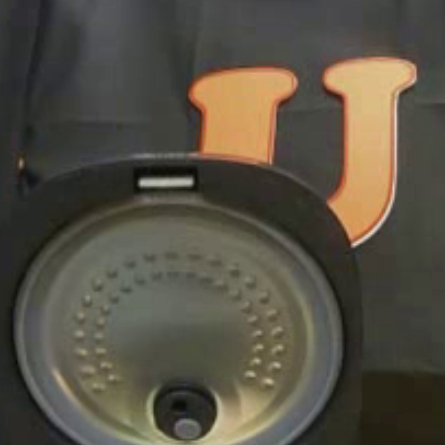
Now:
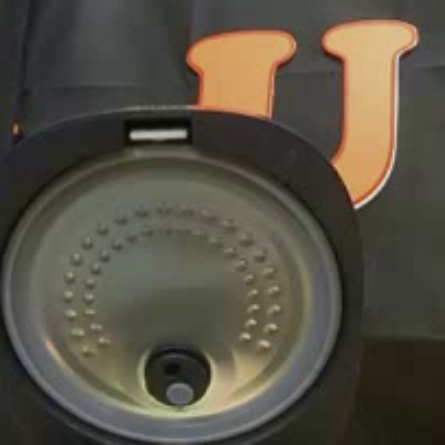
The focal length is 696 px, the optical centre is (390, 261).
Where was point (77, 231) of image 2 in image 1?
[87, 273]
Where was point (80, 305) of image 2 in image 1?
[89, 344]
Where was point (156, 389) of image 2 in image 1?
[164, 424]
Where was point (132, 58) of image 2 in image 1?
[136, 94]
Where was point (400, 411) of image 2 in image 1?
[400, 444]
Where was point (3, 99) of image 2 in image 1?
[8, 133]
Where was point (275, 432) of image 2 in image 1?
out of view
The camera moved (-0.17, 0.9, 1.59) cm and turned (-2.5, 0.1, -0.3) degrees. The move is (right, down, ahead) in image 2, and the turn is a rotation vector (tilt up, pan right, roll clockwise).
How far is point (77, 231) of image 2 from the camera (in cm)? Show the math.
Match in image 1: (87, 273)
Lens distortion: too large to triangulate
Estimated depth ≈ 34.2 cm
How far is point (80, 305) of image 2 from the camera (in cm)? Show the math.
Match in image 1: (89, 344)
Lens distortion: too large to triangulate
Estimated depth ≈ 35.7 cm
